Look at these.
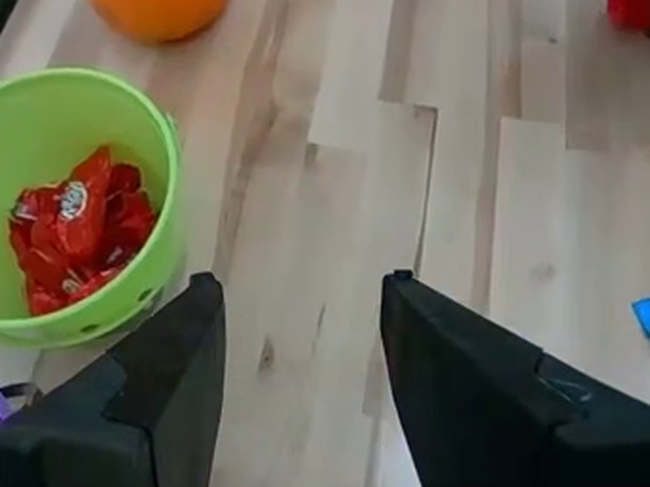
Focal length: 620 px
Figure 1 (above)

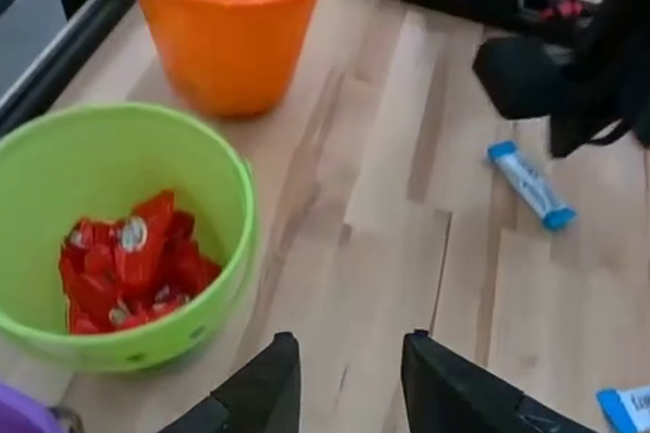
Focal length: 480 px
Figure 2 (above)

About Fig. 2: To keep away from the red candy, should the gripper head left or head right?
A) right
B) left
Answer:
A) right
